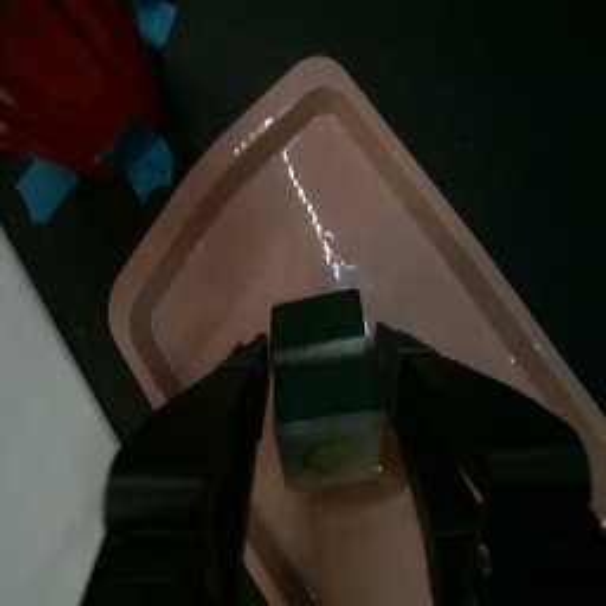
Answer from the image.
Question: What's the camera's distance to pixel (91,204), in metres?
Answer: Approx. 0.191 metres

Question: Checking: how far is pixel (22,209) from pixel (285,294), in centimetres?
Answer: Approx. 14.6 centimetres

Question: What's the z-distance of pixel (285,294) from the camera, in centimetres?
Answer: Approx. 17.5 centimetres

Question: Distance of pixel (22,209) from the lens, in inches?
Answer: Approx. 7.7 inches

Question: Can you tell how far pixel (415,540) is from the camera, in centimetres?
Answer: Approx. 16.3 centimetres

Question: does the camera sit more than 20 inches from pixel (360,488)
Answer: No

